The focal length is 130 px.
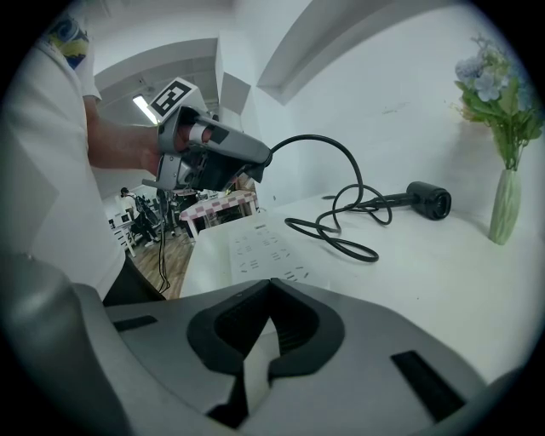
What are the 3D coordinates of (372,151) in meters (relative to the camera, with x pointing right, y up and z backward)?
(0.354, 0.231, -0.362)

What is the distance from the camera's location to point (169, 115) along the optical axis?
10.8 centimetres

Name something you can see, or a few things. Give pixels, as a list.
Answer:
- power strip (260, 248)

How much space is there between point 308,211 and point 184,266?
6.582 feet

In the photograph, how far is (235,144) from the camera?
141mm

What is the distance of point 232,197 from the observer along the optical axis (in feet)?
4.535

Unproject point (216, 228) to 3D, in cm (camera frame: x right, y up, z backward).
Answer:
(-19.4, -4.4, -42.2)

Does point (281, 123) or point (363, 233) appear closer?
point (363, 233)

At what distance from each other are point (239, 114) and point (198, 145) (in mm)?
1197

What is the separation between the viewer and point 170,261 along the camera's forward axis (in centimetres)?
182.1

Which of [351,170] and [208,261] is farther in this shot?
[351,170]

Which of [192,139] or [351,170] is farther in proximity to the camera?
[351,170]

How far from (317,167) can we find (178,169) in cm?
65.9

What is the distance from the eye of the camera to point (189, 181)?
6.71 inches

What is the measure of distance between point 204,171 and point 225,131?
0.081 m

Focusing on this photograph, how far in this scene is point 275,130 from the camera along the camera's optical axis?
2.387 ft

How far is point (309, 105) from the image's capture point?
534 mm

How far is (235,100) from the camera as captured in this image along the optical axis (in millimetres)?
793
